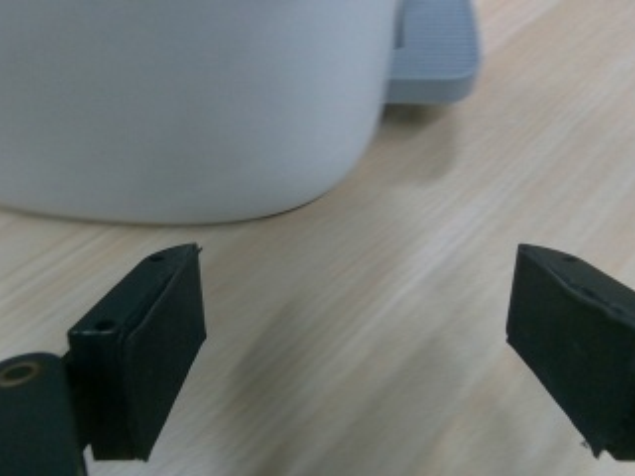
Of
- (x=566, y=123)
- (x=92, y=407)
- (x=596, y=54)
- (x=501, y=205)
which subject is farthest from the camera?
(x=596, y=54)

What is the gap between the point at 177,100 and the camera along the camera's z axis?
0.116 metres

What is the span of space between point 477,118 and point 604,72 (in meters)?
0.072

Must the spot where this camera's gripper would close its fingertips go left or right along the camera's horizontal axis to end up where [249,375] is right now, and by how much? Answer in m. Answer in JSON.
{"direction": "left", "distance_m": 0.032}

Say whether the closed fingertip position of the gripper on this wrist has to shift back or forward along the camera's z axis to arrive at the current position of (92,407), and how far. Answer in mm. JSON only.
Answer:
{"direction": "back", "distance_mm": 46}

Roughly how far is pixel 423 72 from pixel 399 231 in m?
0.057

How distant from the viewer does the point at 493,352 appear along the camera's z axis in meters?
0.129

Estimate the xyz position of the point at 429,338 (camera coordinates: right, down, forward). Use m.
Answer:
(0.035, 0.031, 0.132)

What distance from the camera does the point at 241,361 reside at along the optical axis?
13.1cm

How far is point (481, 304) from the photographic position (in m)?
0.137

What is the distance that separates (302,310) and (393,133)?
0.082 m

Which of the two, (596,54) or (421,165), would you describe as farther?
(596,54)

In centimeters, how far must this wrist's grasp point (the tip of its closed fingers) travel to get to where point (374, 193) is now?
5.3

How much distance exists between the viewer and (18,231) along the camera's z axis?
166 millimetres

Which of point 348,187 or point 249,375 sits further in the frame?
point 348,187

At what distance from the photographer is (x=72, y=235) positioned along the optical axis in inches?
6.44

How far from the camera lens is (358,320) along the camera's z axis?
0.138 metres

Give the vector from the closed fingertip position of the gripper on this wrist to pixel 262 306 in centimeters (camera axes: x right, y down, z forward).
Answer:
(-2.9, 1.6, 2.9)

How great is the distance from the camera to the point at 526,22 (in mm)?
216

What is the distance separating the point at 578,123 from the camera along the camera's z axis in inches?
6.86

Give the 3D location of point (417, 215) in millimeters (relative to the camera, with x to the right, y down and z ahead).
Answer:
(36, -8, 153)

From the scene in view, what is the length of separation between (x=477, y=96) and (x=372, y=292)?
0.337 feet

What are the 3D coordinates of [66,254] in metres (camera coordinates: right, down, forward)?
(-0.093, 0.006, 0.159)

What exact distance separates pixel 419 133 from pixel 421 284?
0.213 feet

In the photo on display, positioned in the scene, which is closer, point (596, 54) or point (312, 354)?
point (312, 354)

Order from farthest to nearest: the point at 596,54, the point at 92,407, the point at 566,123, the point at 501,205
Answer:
the point at 596,54
the point at 566,123
the point at 501,205
the point at 92,407
